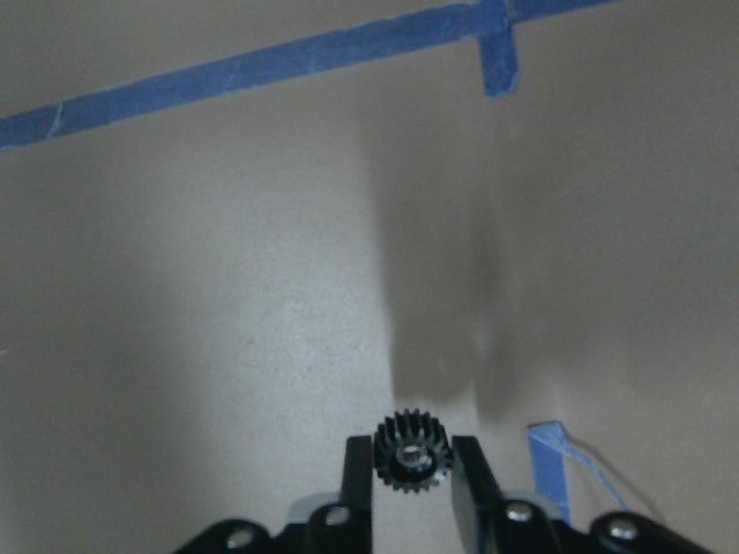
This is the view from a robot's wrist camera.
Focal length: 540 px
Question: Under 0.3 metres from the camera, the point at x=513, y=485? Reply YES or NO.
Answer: YES

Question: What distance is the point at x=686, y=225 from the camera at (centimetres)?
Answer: 15 centimetres

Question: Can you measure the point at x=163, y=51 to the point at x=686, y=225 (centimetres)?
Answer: 16 centimetres

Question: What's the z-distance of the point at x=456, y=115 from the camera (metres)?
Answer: 0.15 metres

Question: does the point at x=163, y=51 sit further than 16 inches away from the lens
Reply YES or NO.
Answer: NO

